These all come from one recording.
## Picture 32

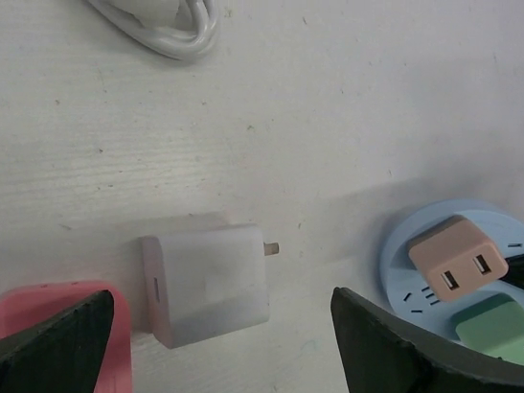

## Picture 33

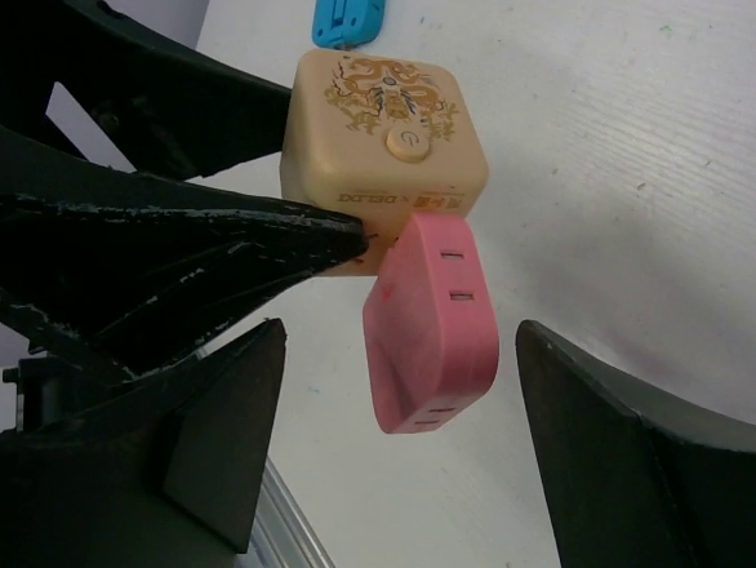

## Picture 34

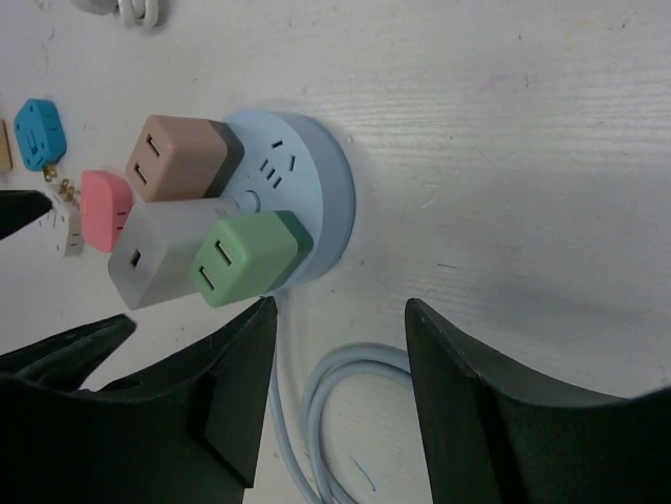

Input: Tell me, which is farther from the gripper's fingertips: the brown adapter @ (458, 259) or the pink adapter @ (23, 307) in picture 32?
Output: The brown adapter.
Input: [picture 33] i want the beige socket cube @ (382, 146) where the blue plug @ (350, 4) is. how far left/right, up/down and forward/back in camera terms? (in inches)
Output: Left: 1.3 in; up: 6.0 in; forward: 8.3 in.
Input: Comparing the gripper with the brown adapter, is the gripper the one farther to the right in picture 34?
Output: Yes.
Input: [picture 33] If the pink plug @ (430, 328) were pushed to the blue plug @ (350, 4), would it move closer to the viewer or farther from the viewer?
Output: Farther.
